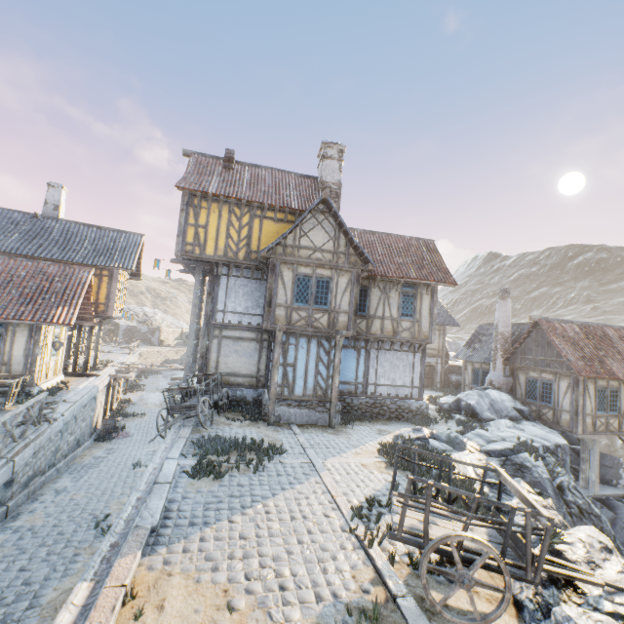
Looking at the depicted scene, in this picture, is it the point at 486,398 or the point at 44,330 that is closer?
the point at 44,330

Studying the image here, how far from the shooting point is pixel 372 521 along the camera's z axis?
6.66 metres

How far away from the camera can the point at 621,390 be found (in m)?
16.8

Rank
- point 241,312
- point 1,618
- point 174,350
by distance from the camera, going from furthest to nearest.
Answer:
point 174,350, point 241,312, point 1,618

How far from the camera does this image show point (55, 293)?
49.3 ft

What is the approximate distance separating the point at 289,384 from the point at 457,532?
31.3 ft

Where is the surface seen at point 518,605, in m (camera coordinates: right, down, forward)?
(3.09, 4.41, 4.68)

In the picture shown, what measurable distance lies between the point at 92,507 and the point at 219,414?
5.19 metres

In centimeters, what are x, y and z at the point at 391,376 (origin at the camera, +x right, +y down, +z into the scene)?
(406, 332, 1595)

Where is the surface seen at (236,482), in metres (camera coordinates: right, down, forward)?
(-1.90, 4.27, 7.83)

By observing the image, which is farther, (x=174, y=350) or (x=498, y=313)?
(x=174, y=350)

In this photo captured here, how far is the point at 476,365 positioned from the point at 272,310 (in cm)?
1799

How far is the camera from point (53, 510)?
8.38 metres

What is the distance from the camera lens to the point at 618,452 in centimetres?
3200

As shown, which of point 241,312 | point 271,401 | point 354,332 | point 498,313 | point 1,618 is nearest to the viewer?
point 1,618

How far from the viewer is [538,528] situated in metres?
4.36

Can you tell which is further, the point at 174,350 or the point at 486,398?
the point at 174,350

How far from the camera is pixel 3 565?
5840mm

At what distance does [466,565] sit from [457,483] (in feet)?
14.4

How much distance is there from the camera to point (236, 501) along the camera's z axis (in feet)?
22.8

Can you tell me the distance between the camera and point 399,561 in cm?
550

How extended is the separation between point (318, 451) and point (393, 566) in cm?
519

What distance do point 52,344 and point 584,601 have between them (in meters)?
20.4
